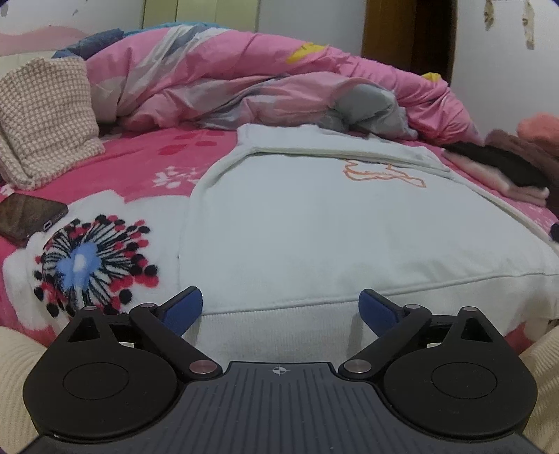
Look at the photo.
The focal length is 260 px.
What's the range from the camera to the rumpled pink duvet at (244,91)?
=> 0.563 m
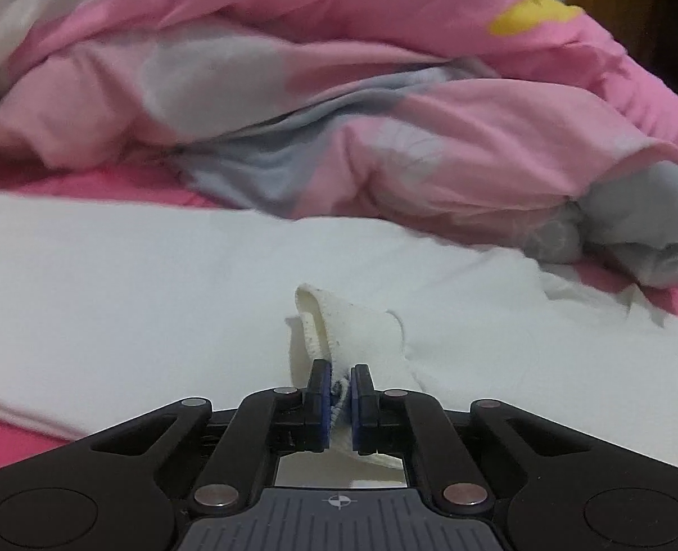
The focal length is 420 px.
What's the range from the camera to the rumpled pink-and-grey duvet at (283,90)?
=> 0.274 m
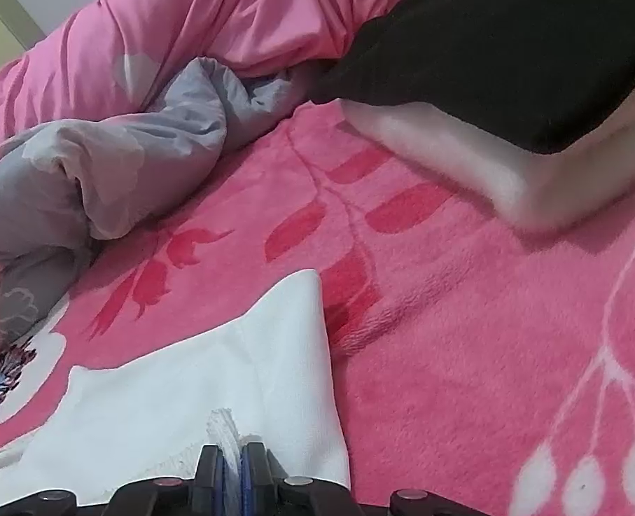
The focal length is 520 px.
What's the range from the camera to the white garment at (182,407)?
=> 0.185 m
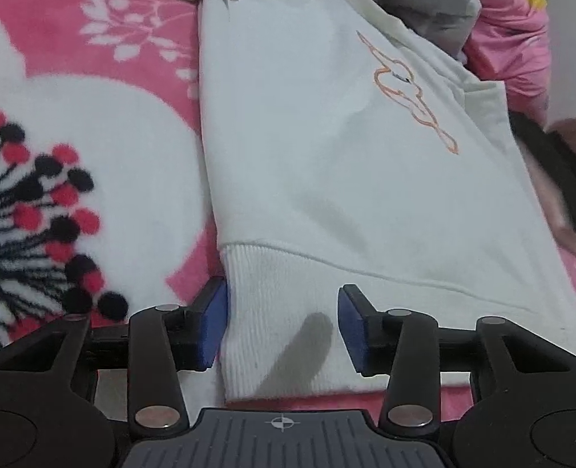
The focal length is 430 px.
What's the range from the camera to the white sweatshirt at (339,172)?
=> 0.251 m
